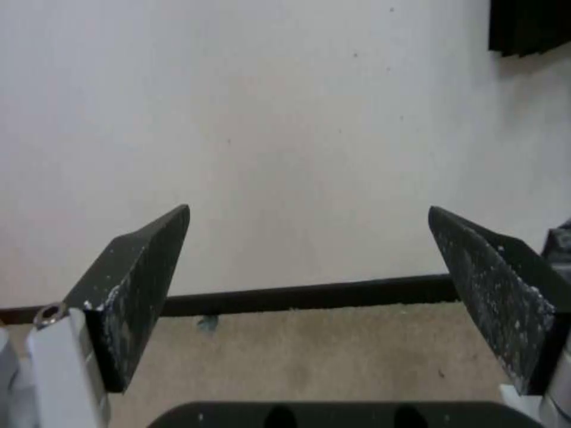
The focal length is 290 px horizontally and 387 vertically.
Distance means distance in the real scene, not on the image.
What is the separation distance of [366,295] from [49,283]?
96.2 centimetres

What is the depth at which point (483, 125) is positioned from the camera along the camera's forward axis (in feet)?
1.685

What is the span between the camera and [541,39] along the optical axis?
1.412 ft

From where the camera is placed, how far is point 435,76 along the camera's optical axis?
0.499 metres

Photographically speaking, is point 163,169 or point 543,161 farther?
point 163,169

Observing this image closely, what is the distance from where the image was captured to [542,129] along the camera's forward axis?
19.71 inches

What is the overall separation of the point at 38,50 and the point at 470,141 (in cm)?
87.3

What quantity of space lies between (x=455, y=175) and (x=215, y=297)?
2.001 feet

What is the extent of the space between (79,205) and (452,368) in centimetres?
91.5

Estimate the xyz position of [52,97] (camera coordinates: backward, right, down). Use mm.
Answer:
(-643, -524, -199)

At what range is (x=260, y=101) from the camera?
565 mm

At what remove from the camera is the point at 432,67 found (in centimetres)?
49.4

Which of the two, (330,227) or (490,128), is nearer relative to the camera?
(490,128)

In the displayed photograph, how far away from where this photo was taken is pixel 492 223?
0.574m

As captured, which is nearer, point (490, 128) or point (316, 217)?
point (490, 128)

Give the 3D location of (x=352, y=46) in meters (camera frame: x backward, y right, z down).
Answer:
(-0.503, 0.116, -0.221)

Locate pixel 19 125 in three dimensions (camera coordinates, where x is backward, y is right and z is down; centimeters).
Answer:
(-69.3, -64.3, -16.3)

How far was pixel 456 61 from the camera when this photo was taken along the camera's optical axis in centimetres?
48.5

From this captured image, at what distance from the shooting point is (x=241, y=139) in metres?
0.603

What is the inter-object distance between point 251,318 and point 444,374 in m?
0.448

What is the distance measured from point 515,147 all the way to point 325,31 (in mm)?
375
